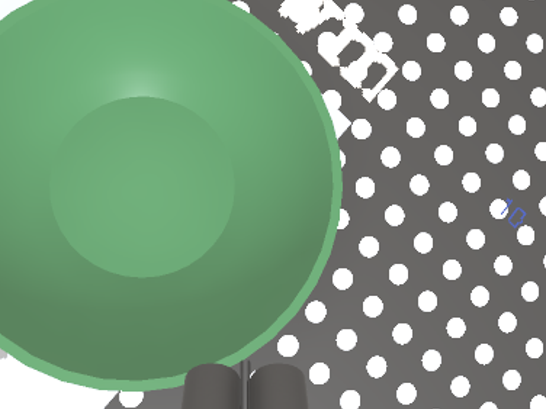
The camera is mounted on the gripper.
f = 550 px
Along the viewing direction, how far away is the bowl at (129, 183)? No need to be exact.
18 centimeters.
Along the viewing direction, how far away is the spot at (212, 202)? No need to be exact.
19 centimeters.
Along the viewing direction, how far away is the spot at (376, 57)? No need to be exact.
21 centimeters.
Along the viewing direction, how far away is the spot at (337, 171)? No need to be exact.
17 centimeters.
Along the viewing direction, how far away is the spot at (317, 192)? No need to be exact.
17 centimeters.
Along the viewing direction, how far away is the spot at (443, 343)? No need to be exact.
21 centimeters.
